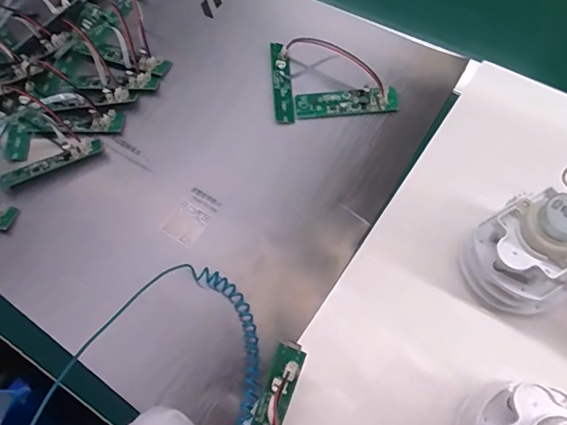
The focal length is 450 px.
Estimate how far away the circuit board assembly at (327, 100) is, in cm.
37.5
